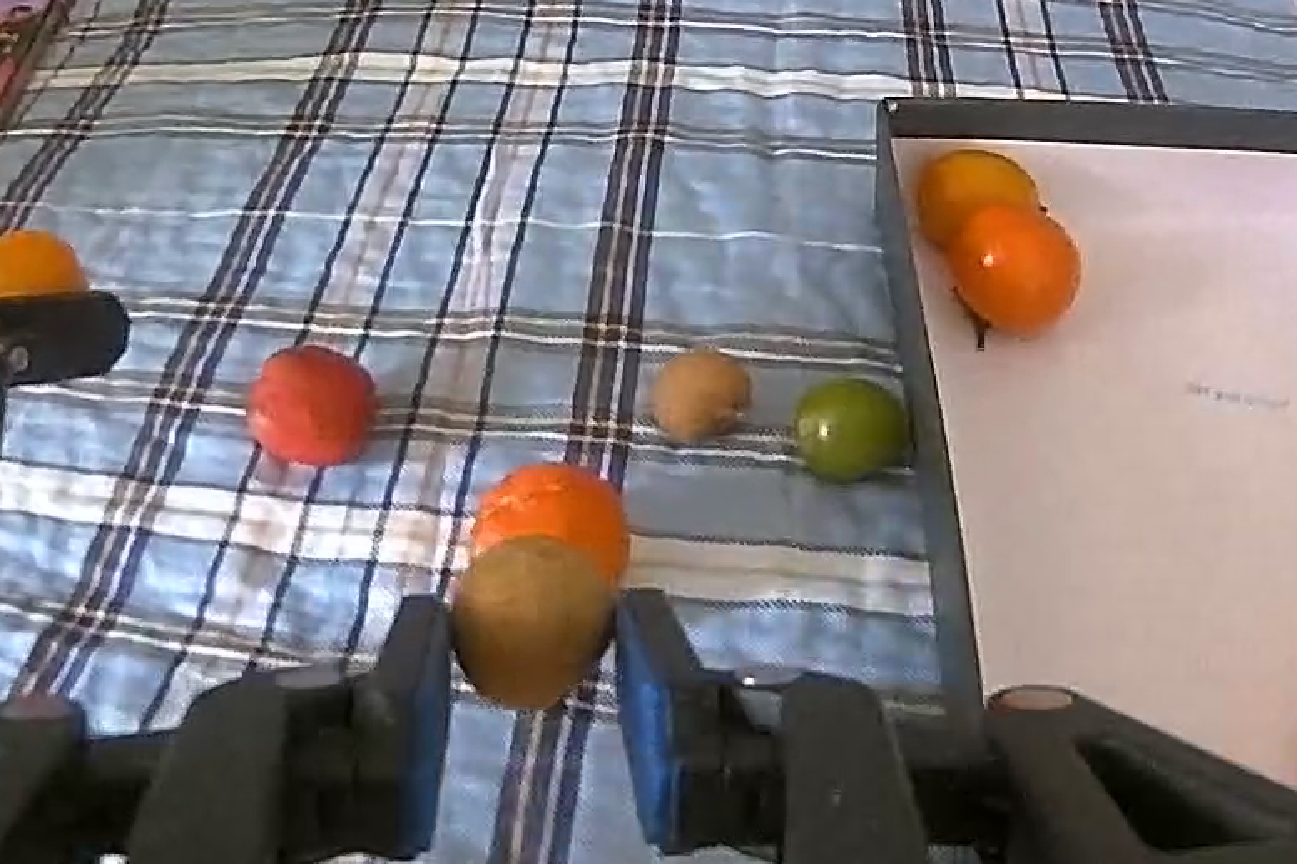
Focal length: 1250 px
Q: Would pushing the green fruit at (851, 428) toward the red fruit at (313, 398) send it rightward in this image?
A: no
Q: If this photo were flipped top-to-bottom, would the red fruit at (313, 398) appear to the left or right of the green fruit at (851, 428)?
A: left
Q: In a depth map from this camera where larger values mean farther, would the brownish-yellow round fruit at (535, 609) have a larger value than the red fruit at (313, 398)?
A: no
